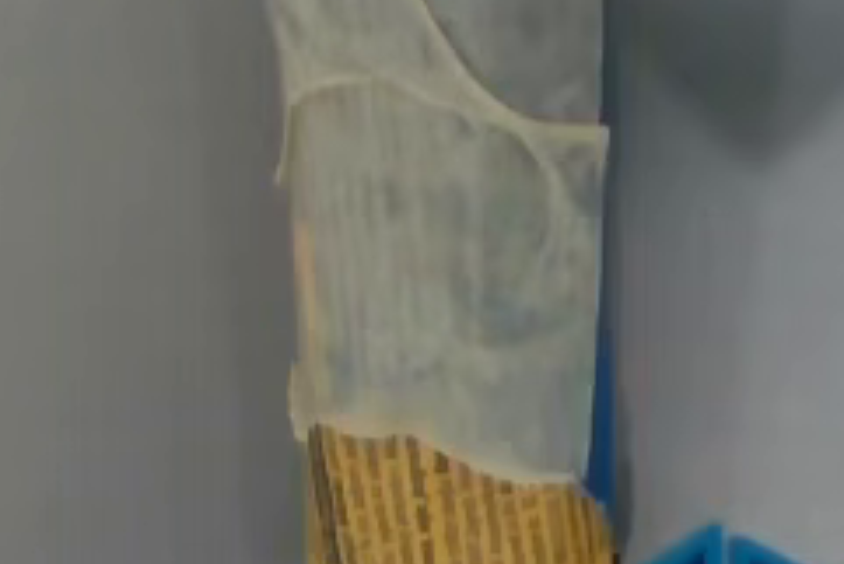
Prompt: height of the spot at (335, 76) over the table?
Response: Its height is 2.8 centimeters.

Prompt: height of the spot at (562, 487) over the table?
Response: Its height is 2.5 centimeters.

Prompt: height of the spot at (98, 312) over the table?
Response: Its height is 0.0 centimeters.

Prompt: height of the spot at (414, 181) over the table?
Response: Its height is 3.0 centimeters.

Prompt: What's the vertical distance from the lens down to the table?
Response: It's 23.0 centimeters up.

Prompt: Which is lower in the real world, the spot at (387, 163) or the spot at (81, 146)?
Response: The spot at (81, 146) is lower.

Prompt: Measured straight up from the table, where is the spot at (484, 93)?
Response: Its height is 3.1 centimeters.

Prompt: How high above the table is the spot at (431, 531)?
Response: Its height is 2.4 centimeters.

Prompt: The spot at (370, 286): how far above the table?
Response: It's 2.7 centimeters up.

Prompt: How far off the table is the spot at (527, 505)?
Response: Its height is 2.6 centimeters.

